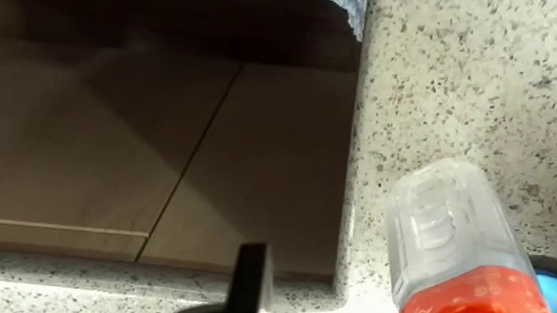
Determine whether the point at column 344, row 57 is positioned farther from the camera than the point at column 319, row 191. Yes.
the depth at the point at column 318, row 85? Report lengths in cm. 111.2 cm.
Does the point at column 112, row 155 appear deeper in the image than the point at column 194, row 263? Yes.
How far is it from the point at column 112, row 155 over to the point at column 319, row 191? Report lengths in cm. 26.5 cm.
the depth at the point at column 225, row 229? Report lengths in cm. 64.0 cm.
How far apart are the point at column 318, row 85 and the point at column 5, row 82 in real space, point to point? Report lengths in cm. 50.3 cm.
